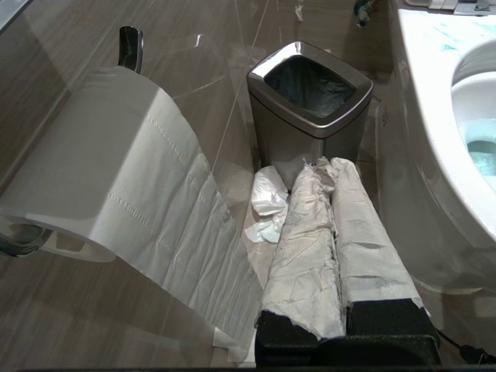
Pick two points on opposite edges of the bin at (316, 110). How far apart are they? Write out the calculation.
Physical span ≈ 25.6 cm
Opposite edges: (254, 121), (371, 101)
Apparent span = √((371 - 254)² + (121 - 101)²) = 119 px
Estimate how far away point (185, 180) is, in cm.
25.8
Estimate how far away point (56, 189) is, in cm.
17.7
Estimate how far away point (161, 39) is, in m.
0.381
